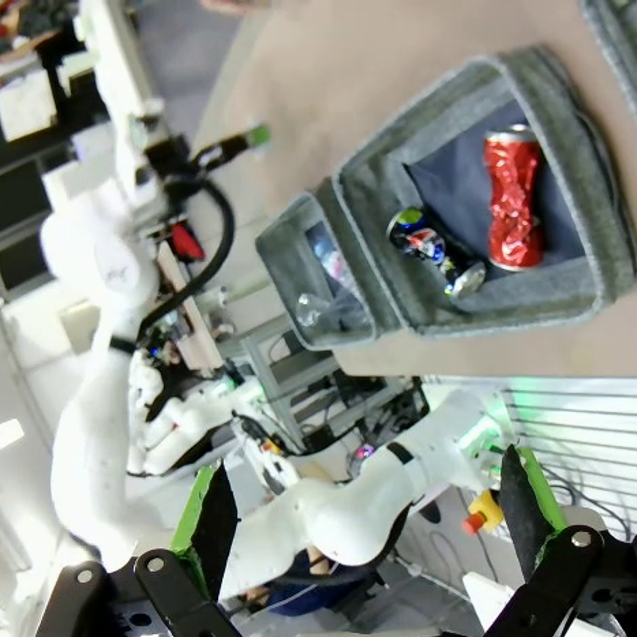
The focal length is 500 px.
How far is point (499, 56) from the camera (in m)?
0.313
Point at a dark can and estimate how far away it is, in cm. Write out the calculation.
Location: (415, 235)
Endpoints: (396, 216), (477, 289)
Size in the image = sqrt((477 - 396)^2 + (289 - 216)^2) = 109 px
Actual size: about 12.0 cm
Distance = focal length * actual size / size in the image = 500 * 12.0 / 109 = 55.0 cm
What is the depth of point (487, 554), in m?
2.987
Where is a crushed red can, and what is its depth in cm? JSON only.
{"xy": [512, 150], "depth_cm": 37.5}
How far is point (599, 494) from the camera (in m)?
0.721
